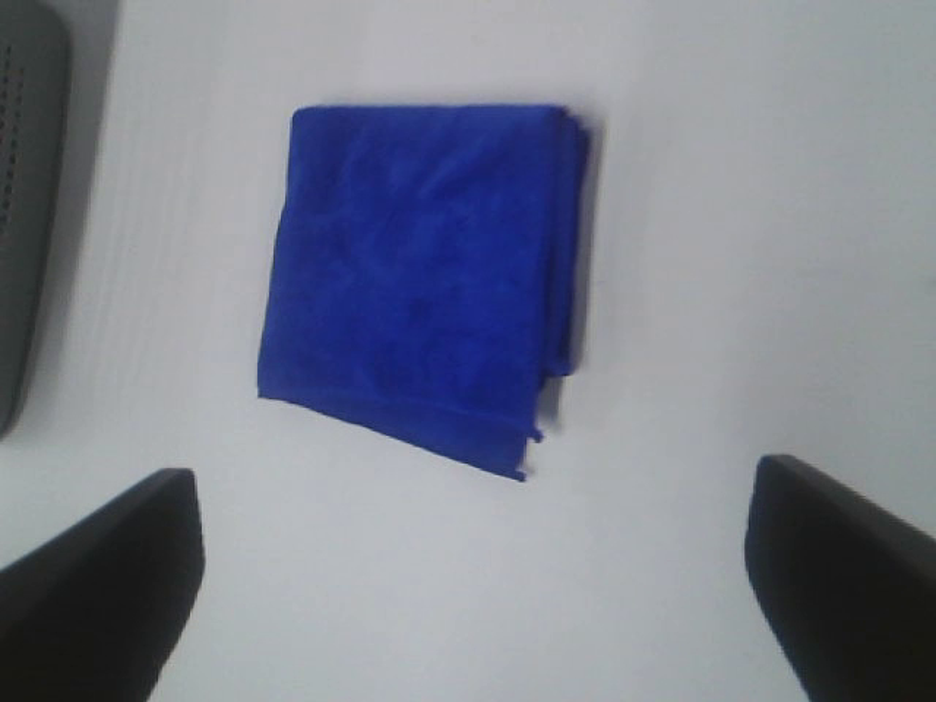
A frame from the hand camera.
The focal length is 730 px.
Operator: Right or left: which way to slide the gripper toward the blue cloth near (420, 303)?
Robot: left
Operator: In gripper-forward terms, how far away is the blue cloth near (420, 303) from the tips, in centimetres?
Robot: approximately 24.9 cm
